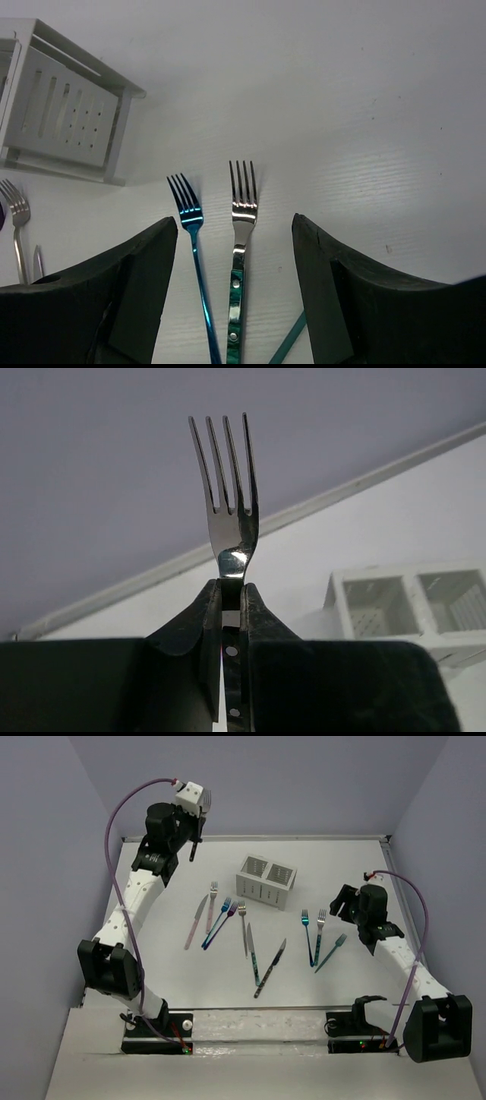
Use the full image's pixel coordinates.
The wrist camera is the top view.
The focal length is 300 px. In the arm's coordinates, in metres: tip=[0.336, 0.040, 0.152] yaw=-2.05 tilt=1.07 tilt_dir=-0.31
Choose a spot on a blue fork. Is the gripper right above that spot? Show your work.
Blue fork: at (189, 220)
Spot straight below the gripper: (282, 228)
Gap right in the picture: about -0.090 m
Gap up in the picture: about 0.009 m
Picture right, in the arm's axes = (cos(yaw), sin(yaw)) = (cos(-2.05), sin(-2.05)) = (-0.461, -0.887)
Picture up, in the arm's axes = (-sin(yaw), cos(yaw)) = (0.887, -0.461)
Move = gap right * picture right + gap up * picture up = -0.090 * (-0.461, -0.887) + 0.009 * (0.887, -0.461) = (0.049, 0.076) m
Goal = tip + move = (0.336, 0.040) + (0.049, 0.076) = (0.385, 0.116) m
Distance to move = sqrt(0.049^2 + 0.076^2) = 0.090 m
Lined up (within 0.02 m)? 0.090 >= 0.02, so no
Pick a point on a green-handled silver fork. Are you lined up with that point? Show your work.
Green-handled silver fork: at (241, 220)
Spot straight below the gripper: (282, 228)
Gap right in the picture: about -0.038 m
Gap up in the picture: about 0.007 m
Picture right, in the arm's axes = (cos(yaw), sin(yaw)) = (cos(-2.05), sin(-2.05)) = (-0.461, -0.887)
Picture up, in the arm's axes = (-sin(yaw), cos(yaw)) = (0.887, -0.461)
Move = gap right * picture right + gap up * picture up = -0.038 * (-0.461, -0.887) + 0.007 * (0.887, -0.461) = (0.024, 0.030) m
Goal = tip + move = (0.336, 0.040) + (0.024, 0.030) = (0.360, 0.070) m
Distance to move = sqrt(0.024^2 + 0.030^2) = 0.038 m
Lined up (within 0.02 m)? 0.038 >= 0.02, so no
